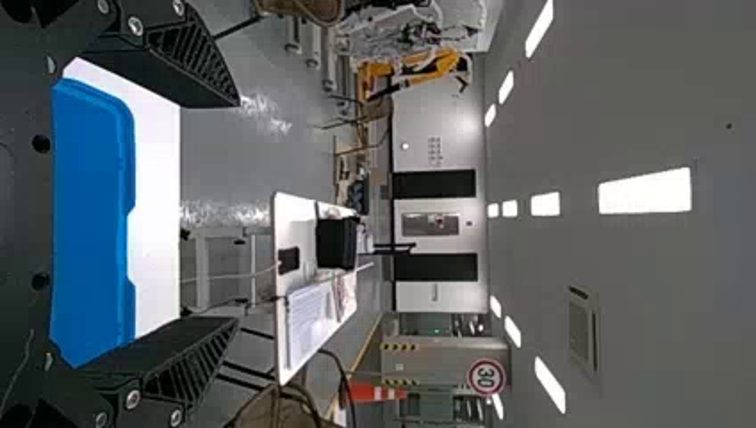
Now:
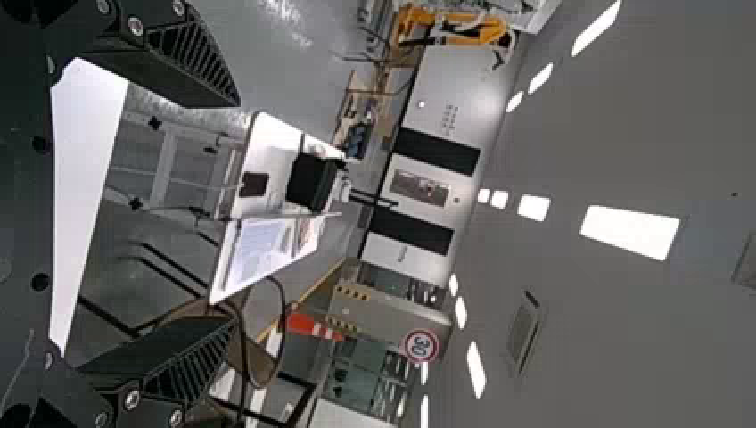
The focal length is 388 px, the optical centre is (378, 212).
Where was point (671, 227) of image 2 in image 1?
[684, 176]
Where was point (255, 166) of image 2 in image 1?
[285, 242]
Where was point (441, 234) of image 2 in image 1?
[466, 261]
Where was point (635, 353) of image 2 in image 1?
[703, 310]
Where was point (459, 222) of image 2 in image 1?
[478, 243]
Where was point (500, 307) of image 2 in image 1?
[550, 312]
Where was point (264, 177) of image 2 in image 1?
[295, 250]
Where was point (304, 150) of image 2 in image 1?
[320, 216]
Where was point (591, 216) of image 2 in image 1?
[604, 194]
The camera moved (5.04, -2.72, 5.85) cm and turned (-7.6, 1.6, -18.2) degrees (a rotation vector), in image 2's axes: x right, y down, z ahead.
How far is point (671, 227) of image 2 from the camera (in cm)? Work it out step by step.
In image 1: (684, 176)
Lens distortion: small
Corrected for the turn = (684, 176) rotated by (7.6, -1.6, 18.2) degrees = (672, 221)
Parallax in y = 221 - 227 = -6 px, too small to triangulate
Depth by eye ≈ 231.4 cm
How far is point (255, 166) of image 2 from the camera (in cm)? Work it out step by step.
In image 1: (285, 242)
Lens distortion: small
Corrected for the turn = (285, 242) rotated by (7.6, -1.6, 18.2) degrees = (277, 159)
Parallax in x = 277 - 255 = 22 px
Pixels from centre = 277 - 378 = -101 px
Depth = (focal length * move right - pixels from centre * move ahead) / parallax = (388 * 5.04 - (-101) * 5.85) / 22 = (1955.52 - (-590.85)) / 22 = 2546.37 / 22 = 115.7 cm
